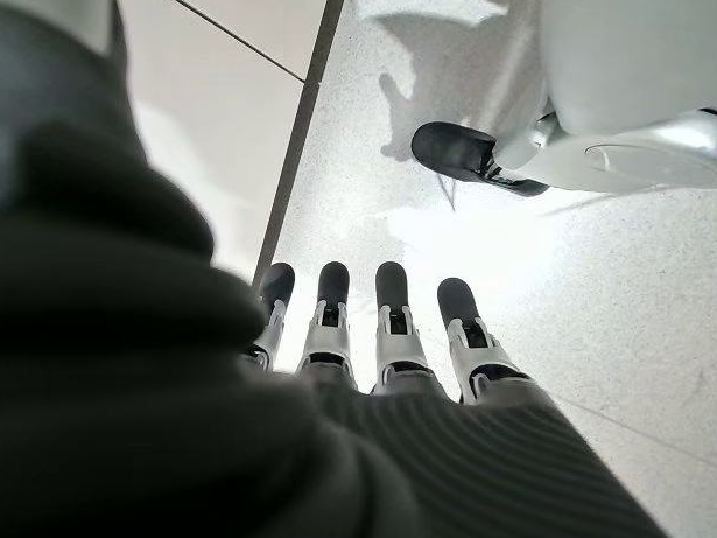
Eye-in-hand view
Question: what is distance of the surface at (627,328) to the camera
In m, please. Roughly is fine.
Answer: Approximately 0.46 meters

Question: In this picture, how far from the camera is the speckled floor @ (616,304) (m)? Roughly is fine.
Answer: Approximately 0.45 meters

Question: Depth to the surface at (300,26), please. In m, please. Roughly is fine.
Answer: Approximately 0.37 meters

Question: How far off is the surface at (457,239) from whoever took this picture (m)? Roughly is fine.
Answer: Approximately 0.46 meters

Question: The surface at (602,328) — depth (m)? Roughly is fine.
Answer: Approximately 0.46 meters

